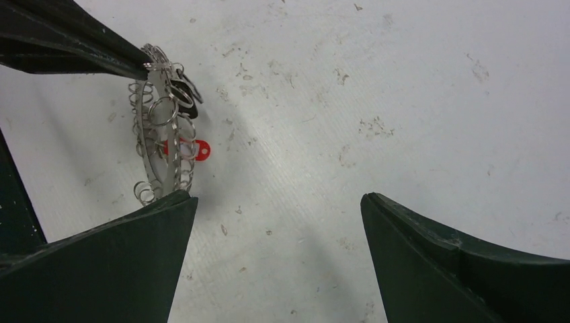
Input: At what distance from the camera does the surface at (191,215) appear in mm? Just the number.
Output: 148
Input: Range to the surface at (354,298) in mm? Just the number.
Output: 278
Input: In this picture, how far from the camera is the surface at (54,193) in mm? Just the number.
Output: 297
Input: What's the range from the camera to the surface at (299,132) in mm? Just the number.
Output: 314
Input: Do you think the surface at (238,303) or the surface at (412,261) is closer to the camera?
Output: surface at (412,261)
